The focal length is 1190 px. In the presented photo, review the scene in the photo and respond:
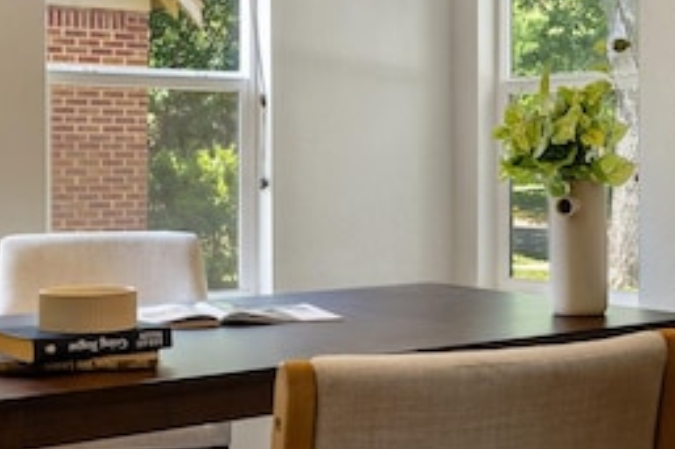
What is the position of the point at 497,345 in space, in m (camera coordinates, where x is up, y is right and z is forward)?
(-0.19, 0.26, 1.93)

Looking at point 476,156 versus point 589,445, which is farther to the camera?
point 476,156

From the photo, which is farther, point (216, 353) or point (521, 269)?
point (521, 269)

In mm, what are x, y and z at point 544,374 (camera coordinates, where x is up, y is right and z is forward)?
(-140, 196, 1121)

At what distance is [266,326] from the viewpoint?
2.19 meters

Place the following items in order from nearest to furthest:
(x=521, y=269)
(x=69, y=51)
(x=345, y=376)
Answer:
(x=345, y=376) → (x=69, y=51) → (x=521, y=269)

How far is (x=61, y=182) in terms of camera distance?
3.58m

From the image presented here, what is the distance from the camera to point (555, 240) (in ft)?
7.67

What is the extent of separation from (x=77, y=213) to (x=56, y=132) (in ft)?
0.82

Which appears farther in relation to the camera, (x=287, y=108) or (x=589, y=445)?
(x=287, y=108)

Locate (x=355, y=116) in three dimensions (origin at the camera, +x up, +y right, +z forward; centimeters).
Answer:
(37, 6, 407)

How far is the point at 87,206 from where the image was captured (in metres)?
3.62

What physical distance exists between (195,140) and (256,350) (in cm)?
200

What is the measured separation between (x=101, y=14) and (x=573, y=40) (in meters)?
1.55

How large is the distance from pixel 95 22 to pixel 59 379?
218 cm

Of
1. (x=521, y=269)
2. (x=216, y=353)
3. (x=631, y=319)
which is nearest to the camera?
(x=216, y=353)

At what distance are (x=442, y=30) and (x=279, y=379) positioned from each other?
335cm

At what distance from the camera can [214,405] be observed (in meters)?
1.70

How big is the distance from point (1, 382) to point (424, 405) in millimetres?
754

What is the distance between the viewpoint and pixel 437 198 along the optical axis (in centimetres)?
429

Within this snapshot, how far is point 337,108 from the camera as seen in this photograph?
403 cm

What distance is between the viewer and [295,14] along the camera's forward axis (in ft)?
12.8

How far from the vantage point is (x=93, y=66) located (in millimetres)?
3620
